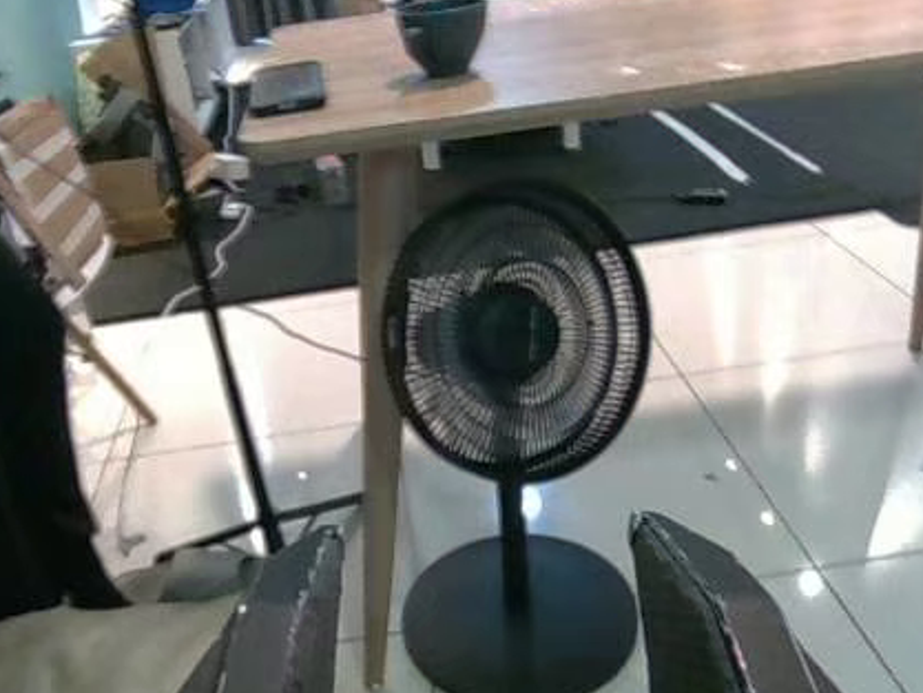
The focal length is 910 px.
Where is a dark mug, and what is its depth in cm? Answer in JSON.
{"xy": [441, 32], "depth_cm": 83.3}
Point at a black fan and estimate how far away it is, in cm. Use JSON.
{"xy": [516, 293], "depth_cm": 91.2}
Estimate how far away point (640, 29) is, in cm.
94.8
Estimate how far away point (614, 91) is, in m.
0.773
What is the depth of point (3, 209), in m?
1.165
